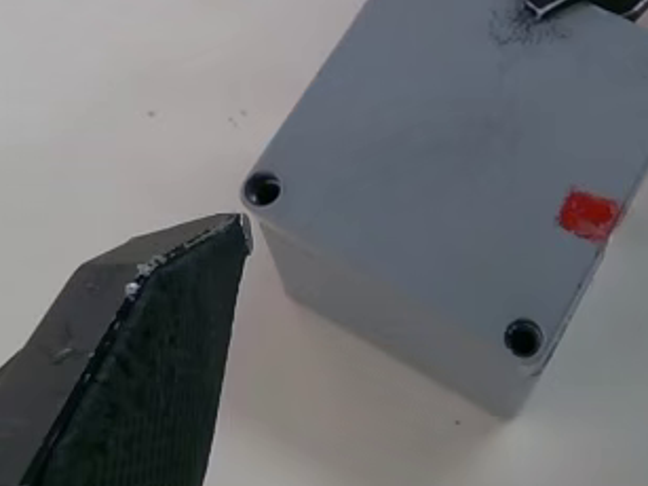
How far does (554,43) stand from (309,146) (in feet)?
0.189

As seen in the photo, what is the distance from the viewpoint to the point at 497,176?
0.547 ft

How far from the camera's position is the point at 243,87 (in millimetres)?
250

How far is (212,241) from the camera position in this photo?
0.092 meters

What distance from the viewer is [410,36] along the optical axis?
0.180 metres

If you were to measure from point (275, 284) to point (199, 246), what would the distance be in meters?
0.136

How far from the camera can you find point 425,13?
180 millimetres

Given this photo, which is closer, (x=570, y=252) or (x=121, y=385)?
(x=121, y=385)

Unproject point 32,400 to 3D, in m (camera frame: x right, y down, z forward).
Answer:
(-0.021, 0.011, 0.067)

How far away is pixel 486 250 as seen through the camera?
0.528 feet

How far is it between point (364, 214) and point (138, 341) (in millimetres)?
97

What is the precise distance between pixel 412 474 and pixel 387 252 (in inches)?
2.53

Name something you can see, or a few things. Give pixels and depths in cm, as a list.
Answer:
- box (456, 225): 16.4 cm

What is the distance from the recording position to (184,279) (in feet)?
0.275

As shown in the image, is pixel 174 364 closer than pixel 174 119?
Yes

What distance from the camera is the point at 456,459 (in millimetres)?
200

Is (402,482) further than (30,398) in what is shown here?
Yes

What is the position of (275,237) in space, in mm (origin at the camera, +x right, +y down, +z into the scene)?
(-10, -1, 178)
